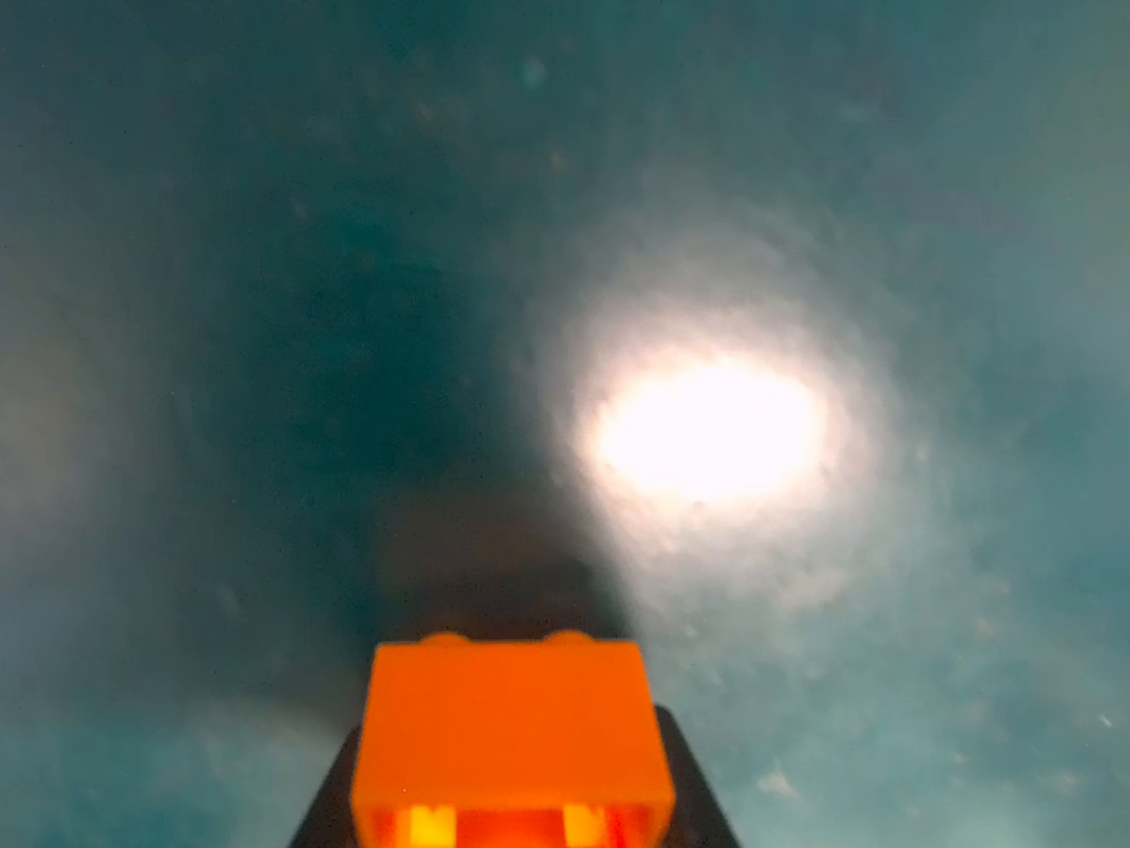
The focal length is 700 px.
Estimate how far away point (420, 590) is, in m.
0.090
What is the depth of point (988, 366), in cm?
8.5
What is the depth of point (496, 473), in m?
0.084
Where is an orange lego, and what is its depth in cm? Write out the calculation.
Position in the image: (512, 800)
Edge pixels: (355, 772), (669, 772)
Span in pixels = 669 − 355 = 314 px
Actual span ≈ 3.2 cm
Distance = focal length × actual span ÷ span in pixels = 700 × 3.2 ÷ 314 = 7.1 cm
